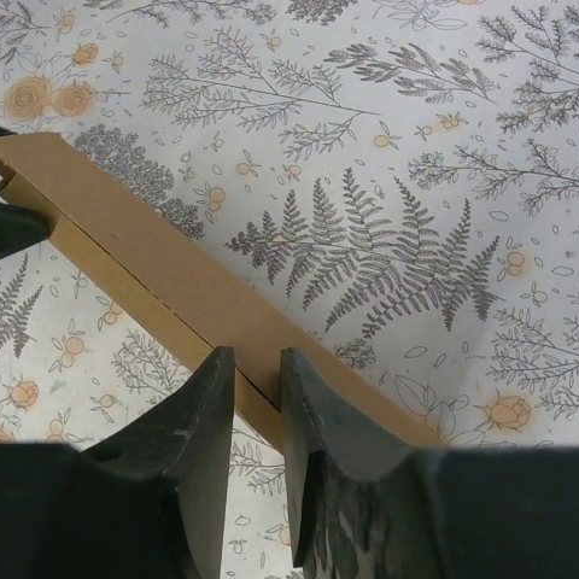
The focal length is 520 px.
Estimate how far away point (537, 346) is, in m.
0.275
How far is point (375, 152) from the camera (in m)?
0.321
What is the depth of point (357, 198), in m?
0.316
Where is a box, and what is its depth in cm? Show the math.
Position in the image: (199, 310)
Edges: (167, 348), (228, 271)
Size in pixels = √((228 − 167)² + (348 − 271)²) = 98 px
True size ≈ 3.3 cm
Distance = focal length × true size ÷ size in pixels = 520 × 3.3 ÷ 98 = 17.5 cm
